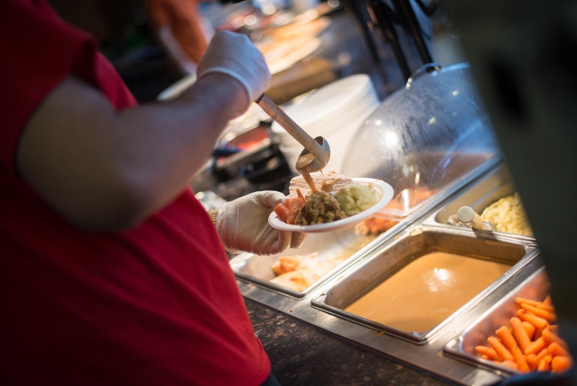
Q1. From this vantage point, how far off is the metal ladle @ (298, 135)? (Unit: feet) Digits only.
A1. 4.2

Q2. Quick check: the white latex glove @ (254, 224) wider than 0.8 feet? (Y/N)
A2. N

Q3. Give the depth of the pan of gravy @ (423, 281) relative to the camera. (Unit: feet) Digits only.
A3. 5.1

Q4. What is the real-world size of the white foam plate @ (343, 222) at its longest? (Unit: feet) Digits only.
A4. 0.6

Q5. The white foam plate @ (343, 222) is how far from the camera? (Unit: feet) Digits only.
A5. 4.1

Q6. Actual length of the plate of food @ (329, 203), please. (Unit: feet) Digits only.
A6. 0.7

